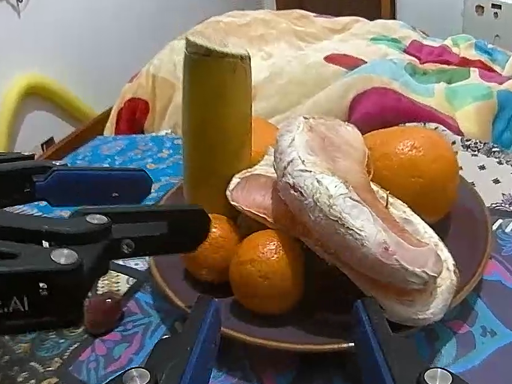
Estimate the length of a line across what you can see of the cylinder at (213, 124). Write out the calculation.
Physical size ~ 3.5 cm
Opposite edges: (181, 124), (250, 125)
Size in pixels = sqrt((250 - 181)**2 + (125 - 124)**2) = 69 px
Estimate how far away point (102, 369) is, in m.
0.152
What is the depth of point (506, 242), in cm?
19.6
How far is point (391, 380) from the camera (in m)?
0.077
